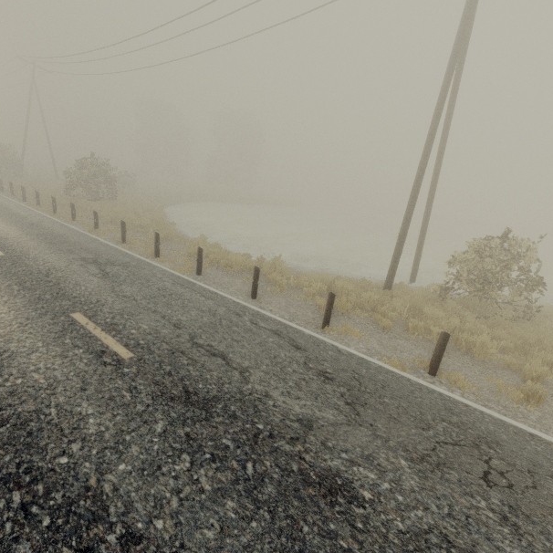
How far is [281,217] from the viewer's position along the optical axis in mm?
33580

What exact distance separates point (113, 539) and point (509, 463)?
505 centimetres

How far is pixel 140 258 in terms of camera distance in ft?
35.6

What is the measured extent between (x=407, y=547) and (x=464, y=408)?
3121mm

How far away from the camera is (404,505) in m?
3.36

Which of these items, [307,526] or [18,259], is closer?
[307,526]

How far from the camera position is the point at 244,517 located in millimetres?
2994

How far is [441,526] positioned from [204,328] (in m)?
5.00

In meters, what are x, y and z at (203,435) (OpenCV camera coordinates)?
(-0.96, 2.10, 3.84)

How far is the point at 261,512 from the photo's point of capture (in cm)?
307

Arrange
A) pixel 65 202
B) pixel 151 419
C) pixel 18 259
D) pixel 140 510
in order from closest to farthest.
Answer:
pixel 140 510 → pixel 151 419 → pixel 18 259 → pixel 65 202

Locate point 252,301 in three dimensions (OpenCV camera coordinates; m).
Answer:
(-0.74, 0.76, 8.86)

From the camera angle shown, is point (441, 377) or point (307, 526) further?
point (441, 377)

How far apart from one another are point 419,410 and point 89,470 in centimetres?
485

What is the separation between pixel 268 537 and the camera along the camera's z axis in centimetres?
287

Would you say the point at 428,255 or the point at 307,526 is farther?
the point at 428,255

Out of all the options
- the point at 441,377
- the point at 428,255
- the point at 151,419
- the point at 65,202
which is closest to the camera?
the point at 151,419

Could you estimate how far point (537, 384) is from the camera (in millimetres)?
5968

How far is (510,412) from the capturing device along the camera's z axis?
5.61 metres

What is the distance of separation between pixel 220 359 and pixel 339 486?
9.35 ft

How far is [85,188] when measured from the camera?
71.4 feet
